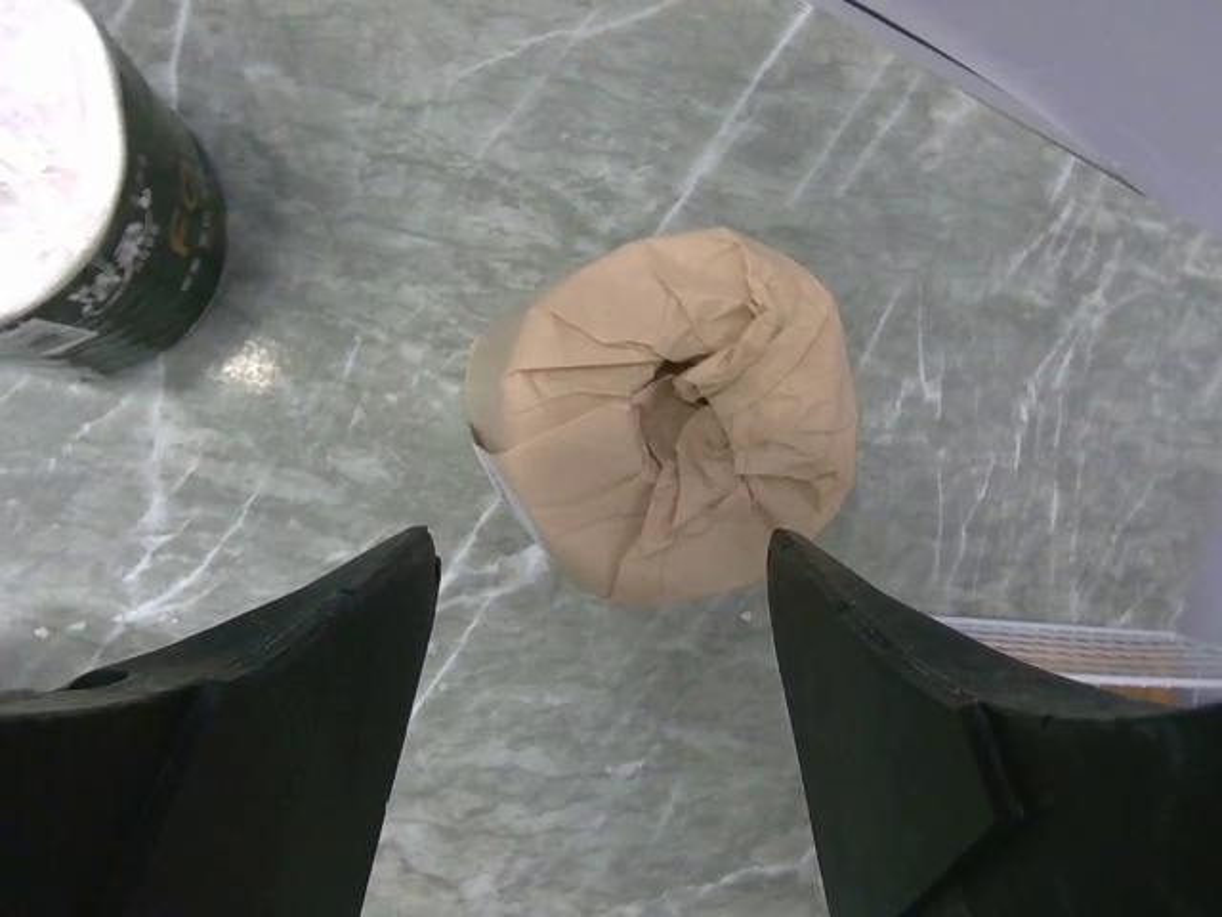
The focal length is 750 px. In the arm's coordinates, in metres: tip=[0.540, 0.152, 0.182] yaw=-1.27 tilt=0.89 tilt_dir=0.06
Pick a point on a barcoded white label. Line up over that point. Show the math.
Barcoded white label: at (35, 339)
Spot straight below the gripper: (552, 520)
Gap right in the image: about -0.128 m
Gap up in the image: about 0.046 m
Image right, in the arm's axes = (cos(yaw), sin(yaw)) = (cos(-1.27), sin(-1.27)) = (0.296, -0.955)
Image up, in the arm's axes = (-sin(yaw), cos(yaw)) = (0.955, 0.296)
Move = gap right * image right + gap up * image up = -0.128 * (0.296, -0.955) + 0.046 * (0.955, 0.296) = (0.006, 0.136) m
New position = tip + move = (0.540, 0.152) + (0.006, 0.136) = (0.546, 0.288) m
Distance to move = sqrt(0.006^2 + 0.136^2) = 0.136 m
Lined up before the move (within 0.02 m)? 0.136 >= 0.02, so no
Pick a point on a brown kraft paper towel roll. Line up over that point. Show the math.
Brown kraft paper towel roll: at (663, 411)
Spot straight below the gripper: (552, 520)
Gap right in the image: about 0.031 m
Gap up in the image: about 0.029 m
Image right, in the arm's axes = (cos(yaw), sin(yaw)) = (cos(-1.27), sin(-1.27)) = (0.296, -0.955)
Image up, in the arm's axes = (-sin(yaw), cos(yaw)) = (0.955, 0.296)
Move = gap right * image right + gap up * image up = 0.031 * (0.296, -0.955) + 0.029 * (0.955, 0.296) = (0.037, -0.021) m
New position = tip + move = (0.540, 0.152) + (0.037, -0.021) = (0.577, 0.131) m
Distance to move = sqrt(0.037^2 + (-0.021)^2) = 0.043 m
Lined up before the move (within 0.02 m)? 0.043 >= 0.02, so no
